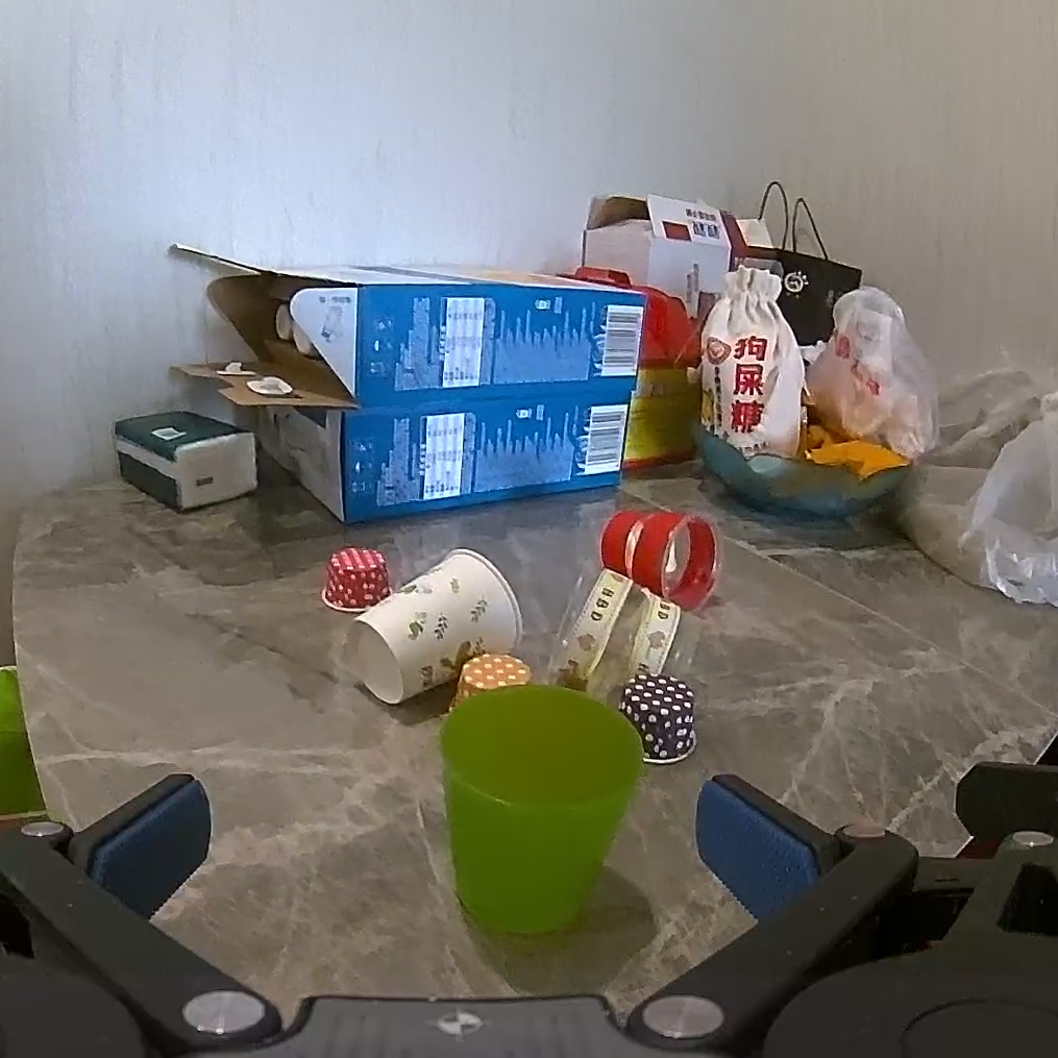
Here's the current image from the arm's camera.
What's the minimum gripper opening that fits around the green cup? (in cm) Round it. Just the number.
6
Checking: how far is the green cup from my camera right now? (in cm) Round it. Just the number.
30
